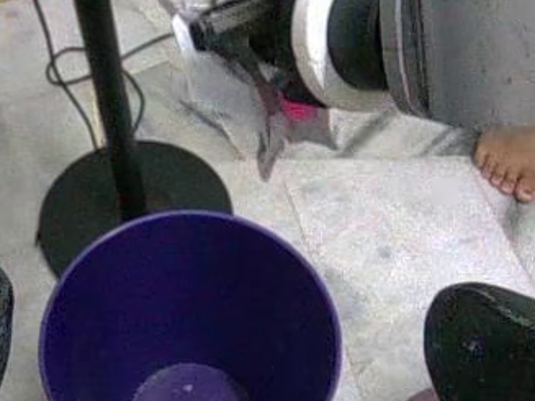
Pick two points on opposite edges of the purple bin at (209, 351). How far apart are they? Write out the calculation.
Physical span ≈ 26.7 cm
Edges: (40, 351), (341, 351)
Span in the image = 341 - 40 = 301 px
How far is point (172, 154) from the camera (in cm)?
101.7
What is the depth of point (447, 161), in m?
1.036
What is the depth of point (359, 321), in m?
0.903
